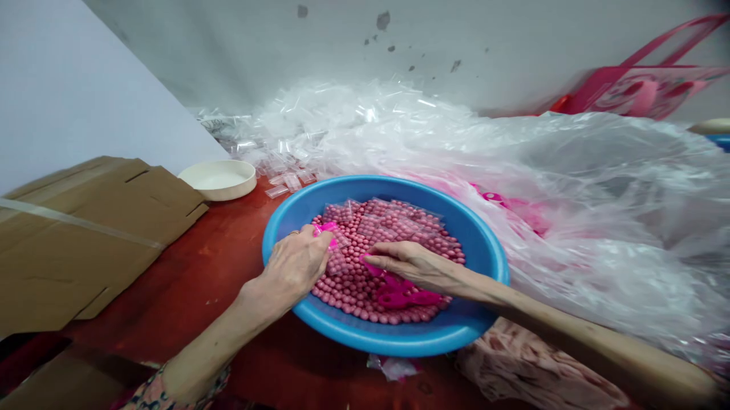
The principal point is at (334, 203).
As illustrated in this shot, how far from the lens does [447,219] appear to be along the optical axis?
0.32m

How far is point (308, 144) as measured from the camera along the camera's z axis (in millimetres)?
524

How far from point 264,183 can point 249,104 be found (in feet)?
1.64

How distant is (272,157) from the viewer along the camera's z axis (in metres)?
0.54

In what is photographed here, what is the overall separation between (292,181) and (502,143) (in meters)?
0.45

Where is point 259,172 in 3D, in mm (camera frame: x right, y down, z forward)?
(-219, -120, 526)

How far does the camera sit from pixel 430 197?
1.059 feet

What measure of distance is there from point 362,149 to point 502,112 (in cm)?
56.3

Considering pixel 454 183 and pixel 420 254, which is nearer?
pixel 420 254

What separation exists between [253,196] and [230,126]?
39.9 centimetres

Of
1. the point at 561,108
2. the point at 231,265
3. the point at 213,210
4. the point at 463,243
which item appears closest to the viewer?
the point at 463,243

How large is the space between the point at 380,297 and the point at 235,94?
0.97 m

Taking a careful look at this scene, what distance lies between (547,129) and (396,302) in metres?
0.40

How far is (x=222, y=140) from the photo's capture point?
63.2cm

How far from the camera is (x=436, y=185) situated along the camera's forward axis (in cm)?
32.8

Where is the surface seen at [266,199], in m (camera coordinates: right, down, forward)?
(-0.176, -0.013, 0.467)

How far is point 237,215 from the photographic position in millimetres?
425

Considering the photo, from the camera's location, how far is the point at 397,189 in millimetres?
349

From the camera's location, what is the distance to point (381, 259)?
221 millimetres

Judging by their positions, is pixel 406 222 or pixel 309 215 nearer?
pixel 406 222

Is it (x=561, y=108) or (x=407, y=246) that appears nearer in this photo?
(x=407, y=246)

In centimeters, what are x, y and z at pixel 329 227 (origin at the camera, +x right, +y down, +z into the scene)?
(-0.9, 6.1, 33.8)

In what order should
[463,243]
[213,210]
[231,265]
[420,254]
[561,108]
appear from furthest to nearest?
1. [561,108]
2. [213,210]
3. [231,265]
4. [463,243]
5. [420,254]
